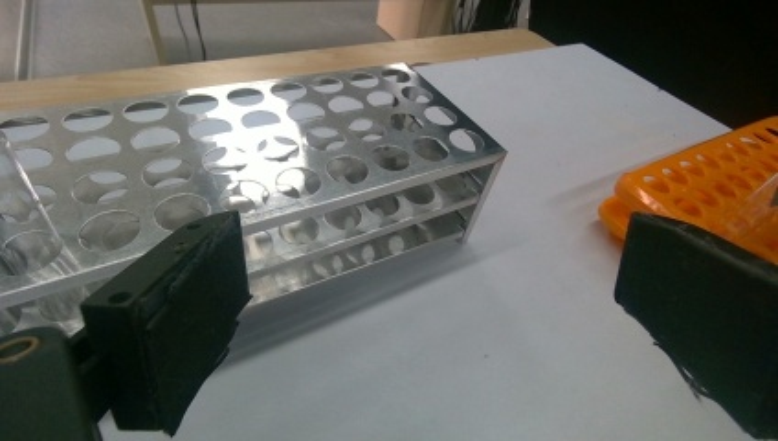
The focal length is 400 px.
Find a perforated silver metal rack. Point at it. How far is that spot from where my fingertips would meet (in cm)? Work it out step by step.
Where the fingertips would meet: at (424, 227), depth ~ 11.2 cm
Perforated silver metal rack: at (353, 166), depth ~ 18.4 cm
Forward = object depth - fingertip depth = 18.4 - 11.2 = 7.2 cm
Right of the fingertips ~ -2.6 cm
Down from the fingertips ~ -2.7 cm
Total distance = sqrt(forward**2 + right**2 + down**2) = sqrt(7.2**2 + (-2.6)**2 + (-2.7)**2) = 8.1 cm
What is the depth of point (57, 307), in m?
0.136
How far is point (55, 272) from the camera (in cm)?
12.6
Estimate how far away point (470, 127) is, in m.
0.218
